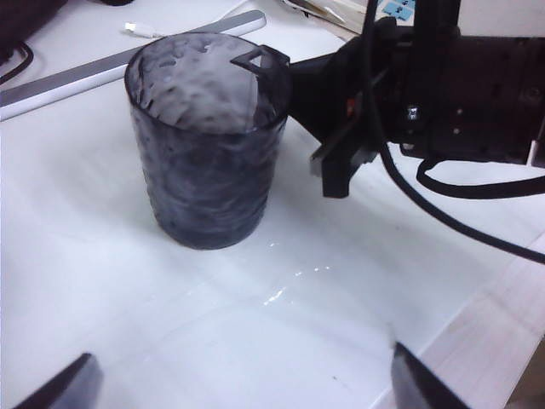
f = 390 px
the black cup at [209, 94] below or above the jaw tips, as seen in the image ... Above
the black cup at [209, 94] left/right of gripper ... Left
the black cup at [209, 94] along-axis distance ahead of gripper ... 15.6 centimetres
